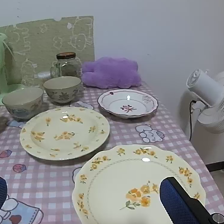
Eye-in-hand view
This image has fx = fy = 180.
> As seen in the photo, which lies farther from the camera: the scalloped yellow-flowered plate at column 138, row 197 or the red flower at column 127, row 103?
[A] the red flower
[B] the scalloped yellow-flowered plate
A
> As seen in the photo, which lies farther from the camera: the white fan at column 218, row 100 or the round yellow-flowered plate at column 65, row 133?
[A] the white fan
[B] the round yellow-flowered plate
A
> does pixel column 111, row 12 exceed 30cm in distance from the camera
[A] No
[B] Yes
B
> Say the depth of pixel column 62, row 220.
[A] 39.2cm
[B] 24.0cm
B
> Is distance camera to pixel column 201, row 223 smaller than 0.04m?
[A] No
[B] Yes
A
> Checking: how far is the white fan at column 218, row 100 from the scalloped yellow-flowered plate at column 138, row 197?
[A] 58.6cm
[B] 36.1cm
A
